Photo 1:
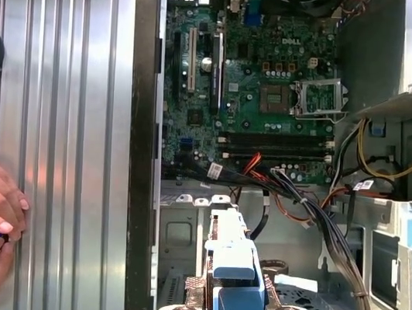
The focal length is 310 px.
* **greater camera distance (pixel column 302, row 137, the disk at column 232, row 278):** pixel column 302, row 137
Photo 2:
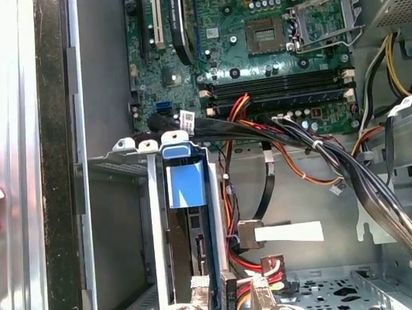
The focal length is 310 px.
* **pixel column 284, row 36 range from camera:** 13 in
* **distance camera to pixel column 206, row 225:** 8 in
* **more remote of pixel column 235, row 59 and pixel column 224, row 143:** pixel column 235, row 59
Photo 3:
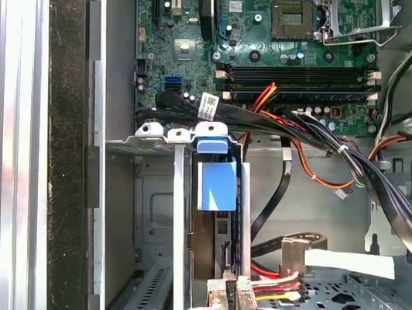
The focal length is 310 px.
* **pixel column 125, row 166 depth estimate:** 11 in
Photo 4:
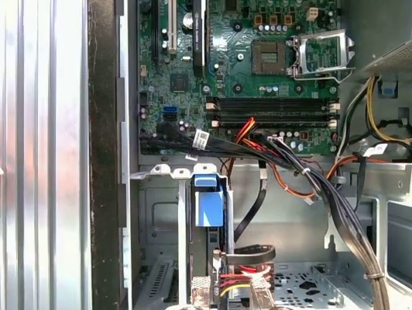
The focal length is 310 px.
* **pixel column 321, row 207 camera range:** 16 in
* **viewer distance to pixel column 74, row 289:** 15 in
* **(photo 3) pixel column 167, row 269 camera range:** 12 in
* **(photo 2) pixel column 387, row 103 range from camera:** 13 in
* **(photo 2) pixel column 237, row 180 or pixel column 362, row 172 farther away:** pixel column 237, row 180
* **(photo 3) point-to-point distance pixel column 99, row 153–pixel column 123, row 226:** 5 in
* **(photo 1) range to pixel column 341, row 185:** 17 in
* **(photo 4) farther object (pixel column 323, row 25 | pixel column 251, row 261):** pixel column 323, row 25
